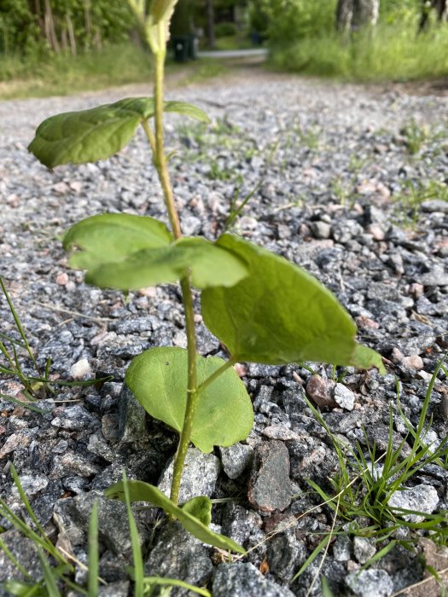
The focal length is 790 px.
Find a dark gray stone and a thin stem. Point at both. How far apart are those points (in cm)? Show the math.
Dark gray stone: pixel (106, 520), depth ≈ 38.6 cm
Thin stem: pixel (184, 282), depth ≈ 33.0 cm
Difference in the image plane ≈ 12.2 cm
Depth difference = 38.6 - 33.0 = 5.6 cm
Distance = sqrt(difference in the image plane^2 + depth difference^2) = sqrt(12.2^2 + 5.6^2) = 13.4 cm
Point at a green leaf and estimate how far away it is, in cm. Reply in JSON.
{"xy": [282, 315], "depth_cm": 33.6}
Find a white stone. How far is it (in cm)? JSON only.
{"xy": [416, 501], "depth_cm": 41.2}
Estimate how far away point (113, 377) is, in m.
0.507
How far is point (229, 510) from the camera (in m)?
0.413
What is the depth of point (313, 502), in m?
0.417
